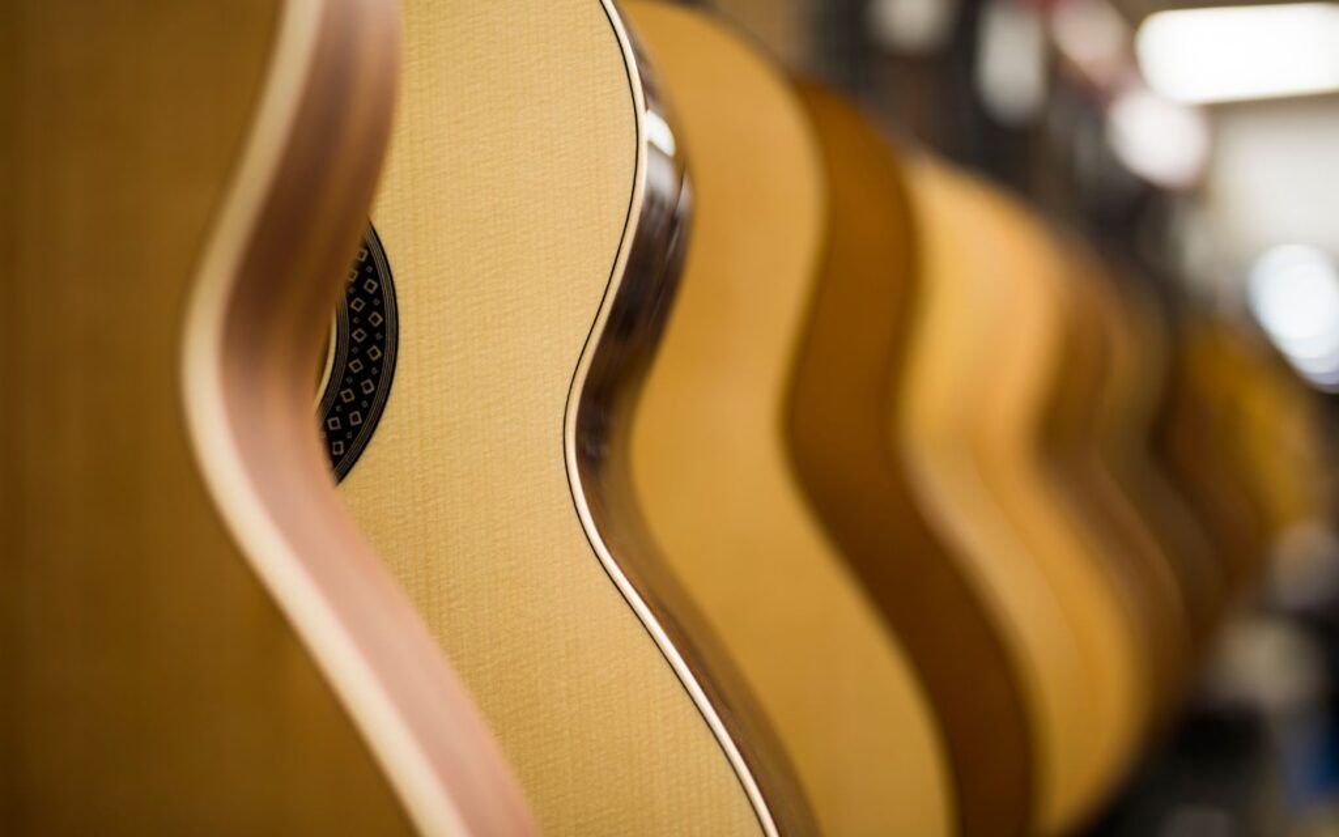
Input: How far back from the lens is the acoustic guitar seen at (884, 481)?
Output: 134.1 centimetres
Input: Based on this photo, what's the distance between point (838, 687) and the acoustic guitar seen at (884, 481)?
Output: 14.3 centimetres
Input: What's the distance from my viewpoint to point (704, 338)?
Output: 117.9 centimetres
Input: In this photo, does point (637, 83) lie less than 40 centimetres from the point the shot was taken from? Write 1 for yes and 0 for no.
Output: 0
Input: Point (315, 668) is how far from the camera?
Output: 80.1 centimetres
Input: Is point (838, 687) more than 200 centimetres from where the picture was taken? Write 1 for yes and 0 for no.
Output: 0
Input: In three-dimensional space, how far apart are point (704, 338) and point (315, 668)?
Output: 41.9 centimetres
